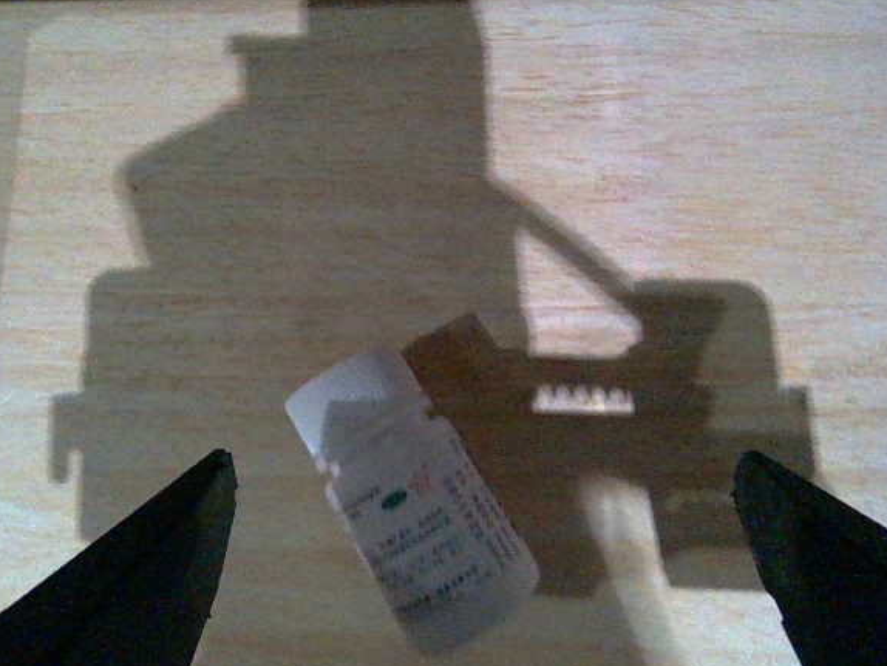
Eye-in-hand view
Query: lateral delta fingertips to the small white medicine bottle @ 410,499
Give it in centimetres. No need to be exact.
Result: left 1 centimetre
